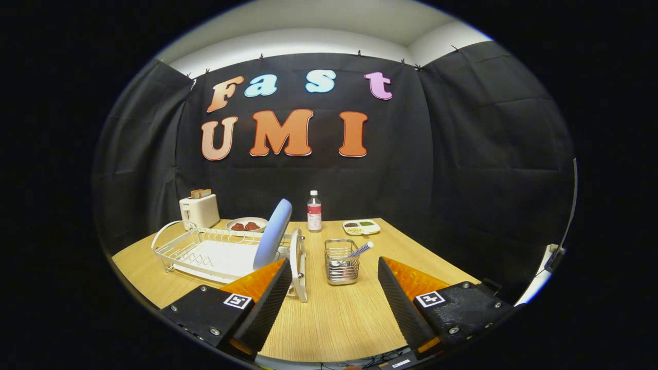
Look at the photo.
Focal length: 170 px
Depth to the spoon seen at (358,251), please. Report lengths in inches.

11.8

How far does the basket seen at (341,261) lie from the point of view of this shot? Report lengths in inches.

12.8

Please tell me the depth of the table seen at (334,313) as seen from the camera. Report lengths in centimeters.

22.2

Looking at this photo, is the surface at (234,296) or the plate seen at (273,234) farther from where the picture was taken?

plate seen at (273,234)

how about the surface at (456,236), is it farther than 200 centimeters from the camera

no

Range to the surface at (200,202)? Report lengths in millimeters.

565

